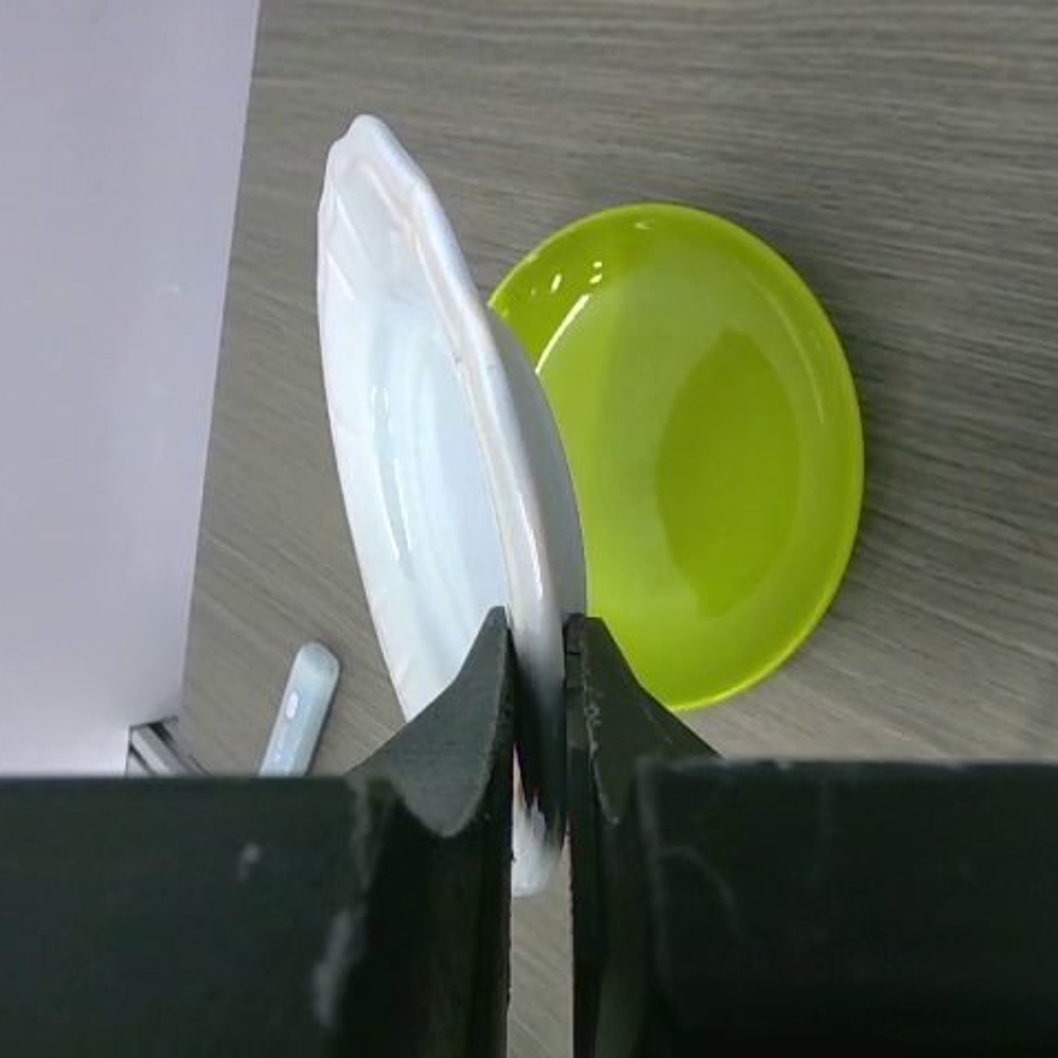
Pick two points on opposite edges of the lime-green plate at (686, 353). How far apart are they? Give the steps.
True size: about 13.7 cm
Opposite edges: (628, 208), (775, 665)
Size in pixels = sqrt((775 - 628)^2 + (665 - 208)^2) = 480 px
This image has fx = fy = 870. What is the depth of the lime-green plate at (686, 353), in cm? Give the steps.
Depth = focal length * true size / size in pixels = 870 * 13.7 / 480 = 24.8 cm
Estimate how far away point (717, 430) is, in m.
0.249
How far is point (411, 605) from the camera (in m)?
0.204
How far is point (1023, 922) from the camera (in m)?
0.031
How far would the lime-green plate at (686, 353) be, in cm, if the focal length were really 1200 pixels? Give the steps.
Depth = focal length * true size / size in pixels = 1200 * 13.7 / 480 = 34.2 cm
